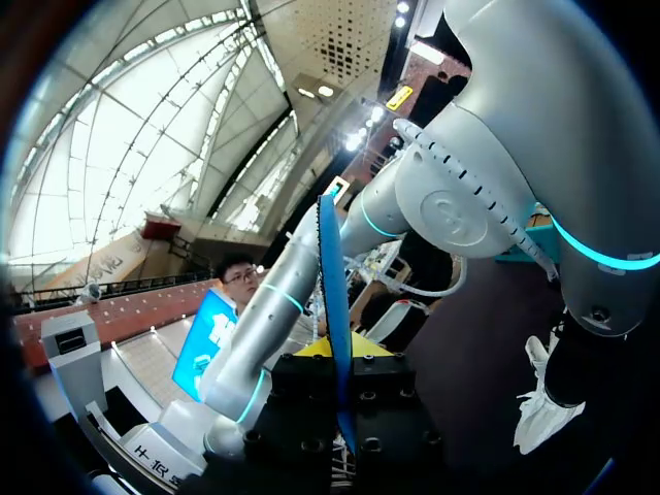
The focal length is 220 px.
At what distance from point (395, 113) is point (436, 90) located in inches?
60.59

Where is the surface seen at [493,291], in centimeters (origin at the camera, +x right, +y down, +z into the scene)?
(48.2, 12.2, 57.6)

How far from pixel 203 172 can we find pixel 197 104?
6.122ft

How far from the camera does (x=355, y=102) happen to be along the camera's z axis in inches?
215.76

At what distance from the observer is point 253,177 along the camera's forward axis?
19.262 ft

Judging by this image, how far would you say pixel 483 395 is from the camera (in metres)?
0.36

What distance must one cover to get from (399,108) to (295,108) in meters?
3.22

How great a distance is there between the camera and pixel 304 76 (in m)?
4.83

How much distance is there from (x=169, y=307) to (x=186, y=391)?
2151 mm

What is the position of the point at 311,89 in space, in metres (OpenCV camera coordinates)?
(-0.977, -4.944, 5.105)

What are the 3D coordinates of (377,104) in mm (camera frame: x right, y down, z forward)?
(1015, -4522, 5414)

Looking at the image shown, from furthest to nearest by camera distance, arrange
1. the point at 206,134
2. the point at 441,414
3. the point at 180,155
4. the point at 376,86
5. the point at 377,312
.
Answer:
the point at 376,86, the point at 206,134, the point at 180,155, the point at 377,312, the point at 441,414

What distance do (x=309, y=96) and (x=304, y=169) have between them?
2.47 metres

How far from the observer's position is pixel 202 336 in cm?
121.4

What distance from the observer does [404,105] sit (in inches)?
204.91

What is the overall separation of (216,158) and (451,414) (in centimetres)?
609.0

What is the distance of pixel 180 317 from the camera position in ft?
8.76

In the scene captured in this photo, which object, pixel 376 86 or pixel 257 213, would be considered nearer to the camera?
pixel 376 86

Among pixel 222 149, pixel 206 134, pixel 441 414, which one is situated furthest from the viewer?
pixel 222 149

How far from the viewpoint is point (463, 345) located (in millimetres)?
560

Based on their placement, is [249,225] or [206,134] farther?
[249,225]

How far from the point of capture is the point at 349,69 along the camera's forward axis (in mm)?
4640

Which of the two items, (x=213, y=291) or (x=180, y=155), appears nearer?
(x=213, y=291)
